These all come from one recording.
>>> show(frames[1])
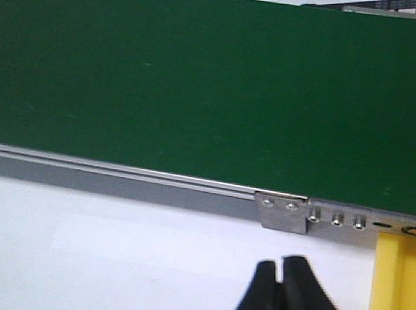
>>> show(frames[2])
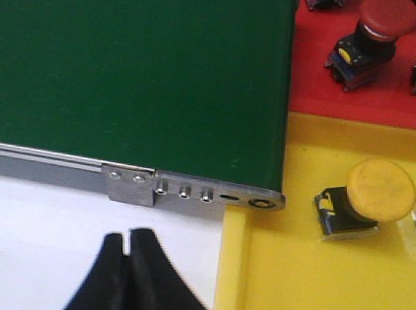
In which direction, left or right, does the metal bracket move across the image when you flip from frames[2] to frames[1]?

Right

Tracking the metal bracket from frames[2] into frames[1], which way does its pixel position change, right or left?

Right

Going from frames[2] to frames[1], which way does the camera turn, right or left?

Left

